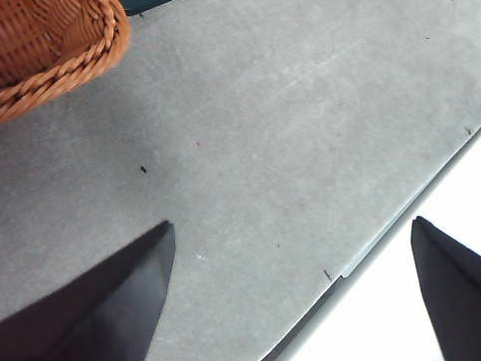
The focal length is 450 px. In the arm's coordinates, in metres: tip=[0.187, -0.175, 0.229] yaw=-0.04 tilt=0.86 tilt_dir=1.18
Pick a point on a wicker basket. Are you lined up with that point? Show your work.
Wicker basket: pixel (39, 23)
Where the gripper would land, going straight down: (178, 291)
Error right in the picture ≈ -0.115 m
Error up in the picture ≈ 0.166 m
Picture right, in the arm's axes = (cos(yaw), sin(yaw)) = (cos(-0.04), sin(-0.04)) = (0.999, -0.040)
Picture up, in the arm's axes = (-sin(yaw), cos(yaw)) = (0.040, 0.999)
Move = error right * picture right + error up * picture up = -0.115 * (0.999, -0.040) + 0.166 * (0.040, 0.999) = (-0.108, 0.170) m
Target = tip + move = (0.187, -0.175) + (-0.108, 0.170) = (0.079, -0.005) m
Length of the move = sqrt((-0.108)^2 + 0.170^2) = 0.201 m
Lined up (within 0.02 m)? 0.201 >= 0.02, so no
